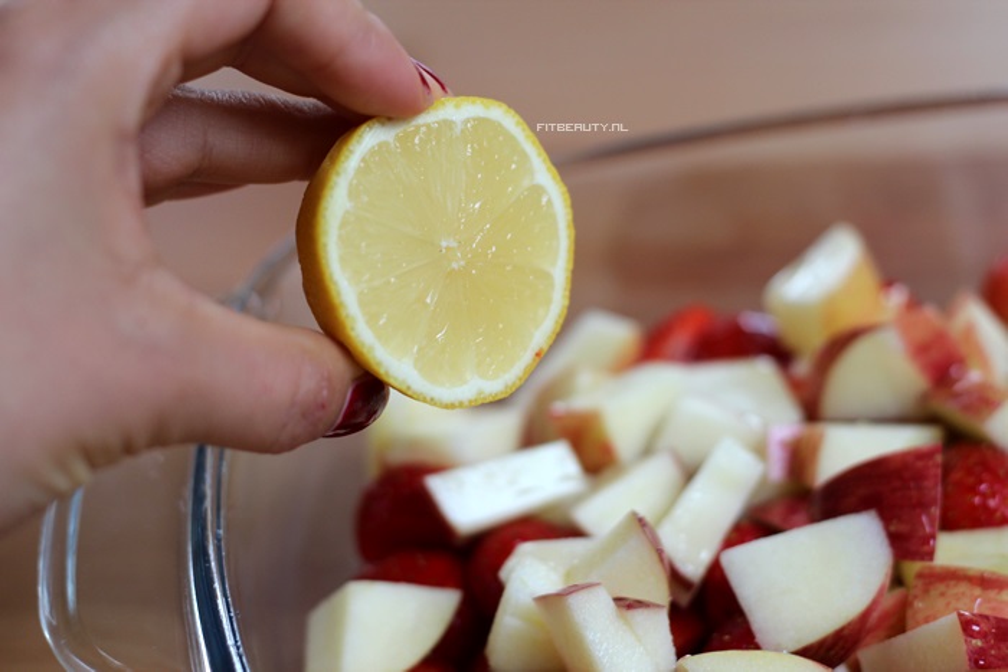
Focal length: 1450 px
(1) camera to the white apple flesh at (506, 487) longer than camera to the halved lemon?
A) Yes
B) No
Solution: A
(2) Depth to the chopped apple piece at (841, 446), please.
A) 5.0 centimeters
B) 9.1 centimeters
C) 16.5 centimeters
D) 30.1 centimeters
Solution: D
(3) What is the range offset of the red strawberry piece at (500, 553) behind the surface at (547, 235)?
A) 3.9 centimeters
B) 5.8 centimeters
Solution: A
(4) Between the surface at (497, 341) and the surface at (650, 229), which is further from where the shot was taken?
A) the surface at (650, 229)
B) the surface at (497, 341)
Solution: A
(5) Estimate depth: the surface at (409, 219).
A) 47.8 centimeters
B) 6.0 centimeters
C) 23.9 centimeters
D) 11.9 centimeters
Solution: C
